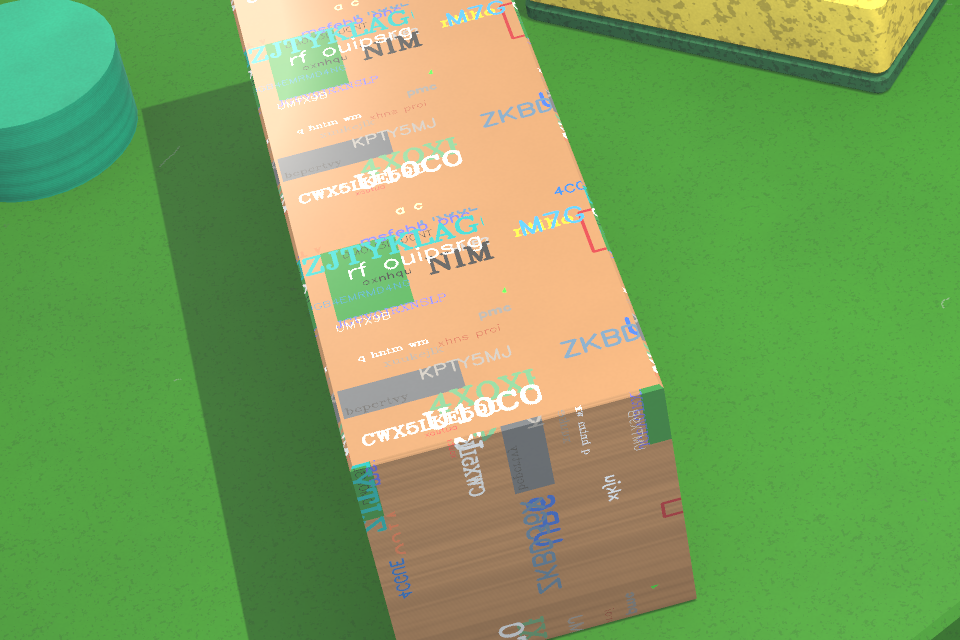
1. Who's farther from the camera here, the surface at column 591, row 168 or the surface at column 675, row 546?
Looks like the surface at column 591, row 168.
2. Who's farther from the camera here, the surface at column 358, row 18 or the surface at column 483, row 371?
Looks like the surface at column 358, row 18.
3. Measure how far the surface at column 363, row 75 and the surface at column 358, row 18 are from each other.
2.3 centimetres
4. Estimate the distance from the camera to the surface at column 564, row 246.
The surface at column 564, row 246 sits about 62.4 centimetres away.
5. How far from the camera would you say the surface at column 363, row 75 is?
About 68.0 centimetres from the camera.
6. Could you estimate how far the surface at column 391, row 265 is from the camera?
It's roughly 62.8 centimetres from the lens.
